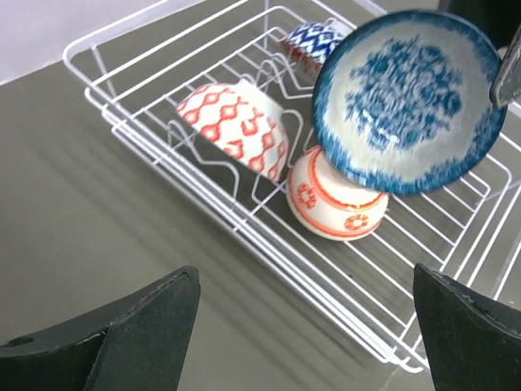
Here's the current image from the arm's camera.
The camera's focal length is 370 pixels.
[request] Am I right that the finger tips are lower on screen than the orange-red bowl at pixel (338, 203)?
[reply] Yes.
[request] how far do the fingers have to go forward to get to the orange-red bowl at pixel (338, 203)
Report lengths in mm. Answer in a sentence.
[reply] In the pointing direction, the distance still to close between the jaws and the orange-red bowl at pixel (338, 203) is 162 millimetres.
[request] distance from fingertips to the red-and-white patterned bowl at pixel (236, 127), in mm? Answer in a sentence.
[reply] The red-and-white patterned bowl at pixel (236, 127) sits 191 millimetres from the gripper's fingertips.
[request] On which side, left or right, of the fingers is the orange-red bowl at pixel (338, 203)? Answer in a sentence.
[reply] Compared with the jaws, the orange-red bowl at pixel (338, 203) is off to the right.
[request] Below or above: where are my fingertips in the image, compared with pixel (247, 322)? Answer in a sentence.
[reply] The fingertips appear above pixel (247, 322) in the image.
